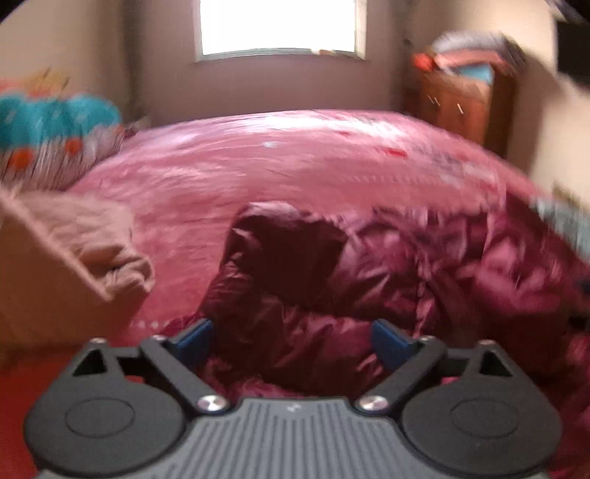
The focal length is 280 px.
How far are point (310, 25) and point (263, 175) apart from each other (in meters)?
2.070

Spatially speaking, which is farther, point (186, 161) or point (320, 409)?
point (186, 161)

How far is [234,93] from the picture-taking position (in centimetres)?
188.9

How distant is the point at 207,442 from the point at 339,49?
251.7 centimetres

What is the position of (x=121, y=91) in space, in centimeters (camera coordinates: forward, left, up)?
(161.2, 139.6, 136.6)

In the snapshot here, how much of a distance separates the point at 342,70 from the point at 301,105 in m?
0.477

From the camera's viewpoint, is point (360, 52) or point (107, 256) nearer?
point (107, 256)

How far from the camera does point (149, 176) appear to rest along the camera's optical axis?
1.861ft

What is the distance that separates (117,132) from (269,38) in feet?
5.374

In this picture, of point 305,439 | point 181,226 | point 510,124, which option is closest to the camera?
point 305,439

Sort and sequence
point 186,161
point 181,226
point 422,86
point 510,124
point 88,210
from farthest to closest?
point 422,86
point 510,124
point 186,161
point 181,226
point 88,210

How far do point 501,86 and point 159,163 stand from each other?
1.807 metres

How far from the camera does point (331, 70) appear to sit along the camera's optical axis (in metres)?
1.855

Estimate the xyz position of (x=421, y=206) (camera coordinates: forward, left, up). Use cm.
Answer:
(42.1, -21.3, 8.7)

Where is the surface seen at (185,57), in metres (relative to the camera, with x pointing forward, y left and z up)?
(1.627, 0.852, 1.594)

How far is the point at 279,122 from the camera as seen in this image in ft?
3.203

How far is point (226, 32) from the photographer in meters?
1.605

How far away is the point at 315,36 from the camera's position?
5.592 feet

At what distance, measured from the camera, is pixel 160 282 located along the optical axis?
30.9 cm

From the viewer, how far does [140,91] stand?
1.698 metres

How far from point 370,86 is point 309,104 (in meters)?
0.553

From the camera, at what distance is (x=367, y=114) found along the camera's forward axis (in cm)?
118.1
